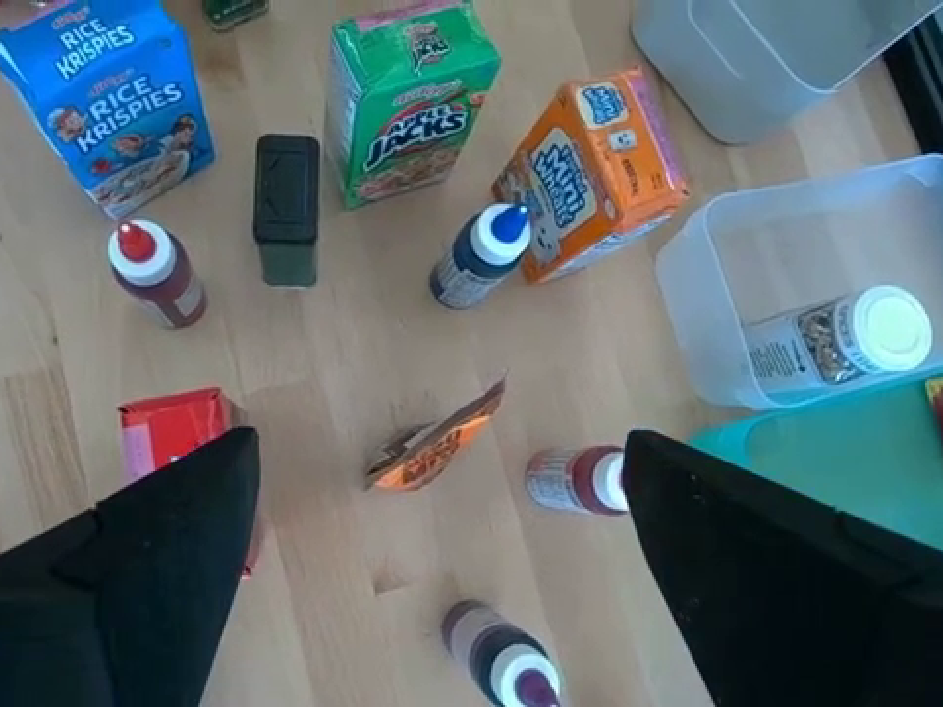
If the camera were level and pointing due north, would the white-lidded jar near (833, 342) be toward the east or west?
east
On a round trip from its current spot to the white lid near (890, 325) and back, does the gripper's return leg head left in the camera view?
yes
Is it true that the white lid is anywhere but the right half of the image?
no
